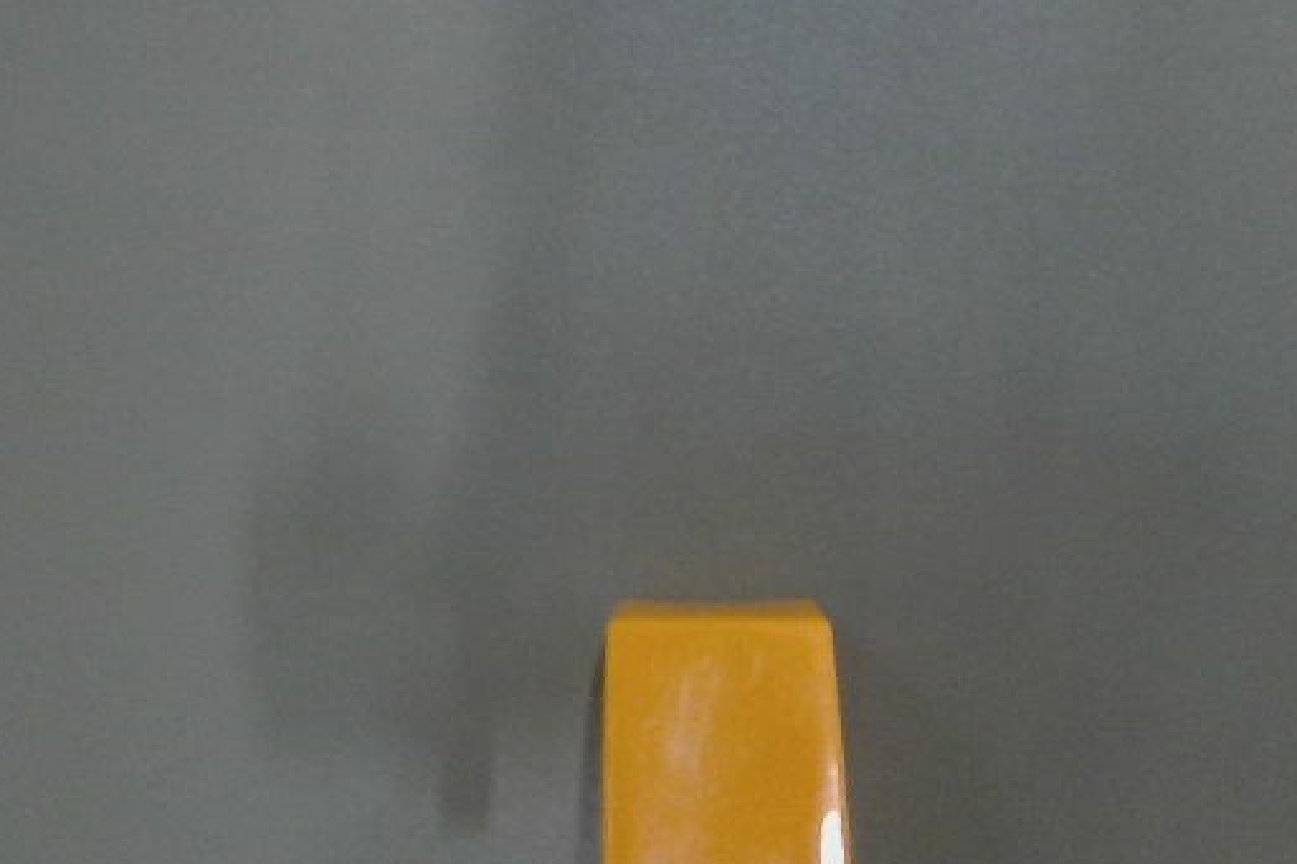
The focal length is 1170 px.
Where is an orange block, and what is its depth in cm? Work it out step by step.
Location: (720, 748)
Edges: (601, 751), (844, 751)
Span in pixels = 844 − 601 = 243 px
Physical span ≈ 3.2 cm
Depth = focal length × physical span / span in pixels = 1170 × 3.2 / 243 = 15.4 cm
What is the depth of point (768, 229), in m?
0.188
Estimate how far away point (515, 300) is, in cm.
18.8
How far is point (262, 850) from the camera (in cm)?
17.9
